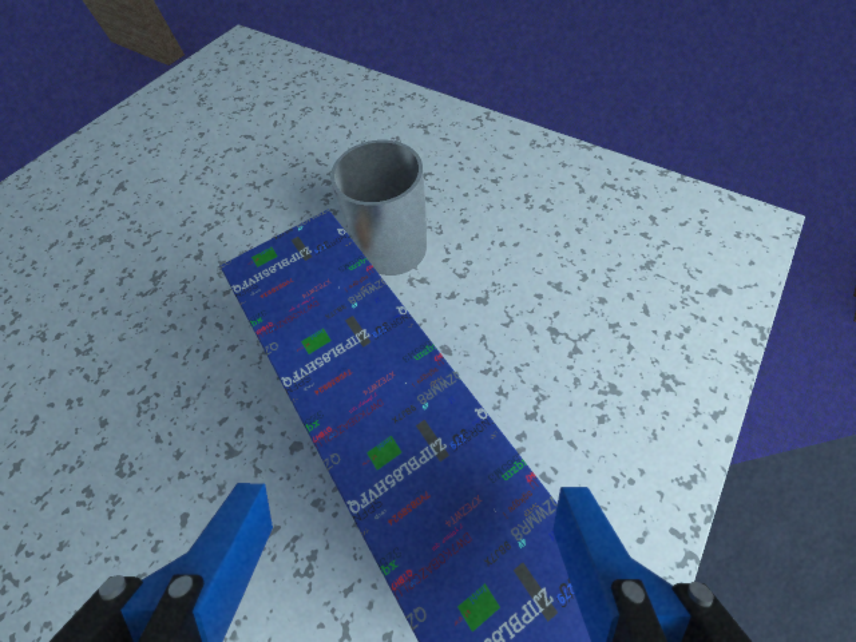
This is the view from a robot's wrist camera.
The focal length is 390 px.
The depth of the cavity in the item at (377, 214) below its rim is 10 centimeters.
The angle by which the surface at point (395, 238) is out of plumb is 2 degrees.
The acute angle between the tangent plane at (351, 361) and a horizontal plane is 0 degrees.
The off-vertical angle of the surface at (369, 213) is 0 degrees.
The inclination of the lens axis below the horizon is 62 degrees.
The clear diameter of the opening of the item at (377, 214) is 7 centimeters.
